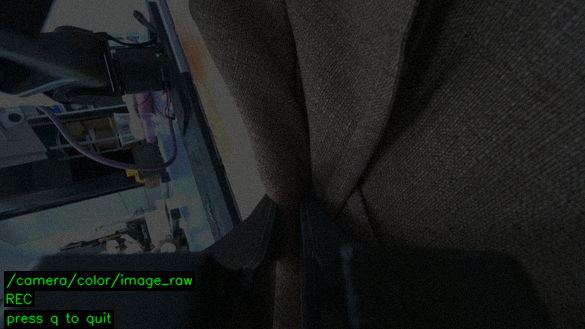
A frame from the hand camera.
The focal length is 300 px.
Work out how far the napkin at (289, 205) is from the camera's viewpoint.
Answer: Roughly 12.8 cm
